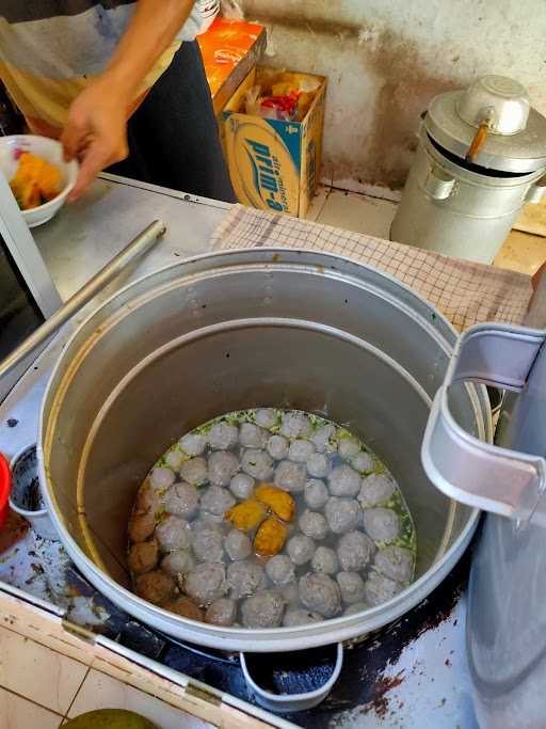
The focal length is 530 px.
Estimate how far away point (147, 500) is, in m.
0.937
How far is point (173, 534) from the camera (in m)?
0.878
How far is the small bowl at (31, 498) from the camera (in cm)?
65.0
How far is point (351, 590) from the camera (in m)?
0.805
